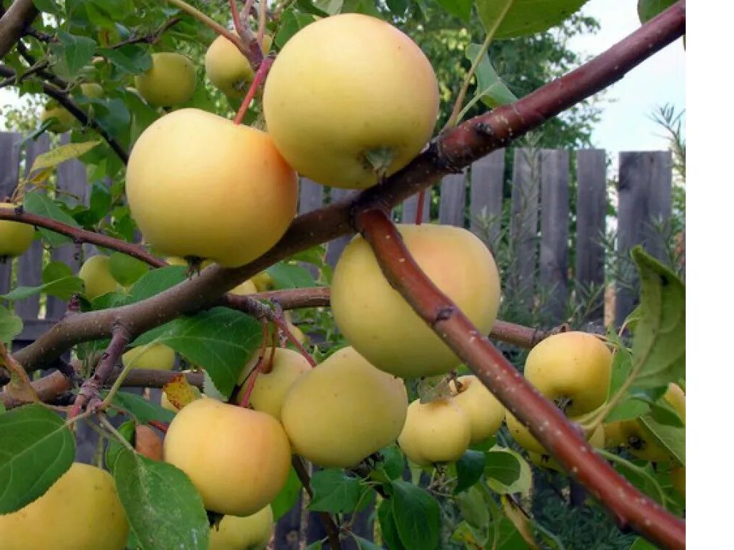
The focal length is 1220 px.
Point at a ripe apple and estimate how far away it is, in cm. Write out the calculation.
Location: (349, 101)
Edges: (277, 148), (423, 53)
Apparent span = sqrt((423 - 277)^2 + (148 - 53)^2) = 174 px
Actual span ≈ 5.6 cm
Depth = focal length * actual span / apparent span = 1220 * 5.6 / 174 = 39.3 cm
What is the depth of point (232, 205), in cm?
40.5
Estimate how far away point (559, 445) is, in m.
0.344
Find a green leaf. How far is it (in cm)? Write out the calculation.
Location: (658, 324)
Edges: (651, 257), (660, 385)
Apparent span = sqrt((660 - 651)^2 + (385 - 257)^2) = 128 px
Actual span ≈ 4.1 cm
Depth = focal length * actual span / apparent span = 1220 * 4.1 / 128 = 39.1 cm
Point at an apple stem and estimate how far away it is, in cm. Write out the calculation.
Location: (254, 88)
Edges: (235, 124), (270, 56)
Apparent span = sqrt((270 - 235)^2 + (124 - 56)^2) = 76 px
Actual span ≈ 2.8 cm
Depth = focal length * actual span / apparent span = 1220 * 2.8 / 76 = 44.9 cm
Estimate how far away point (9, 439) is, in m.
0.439
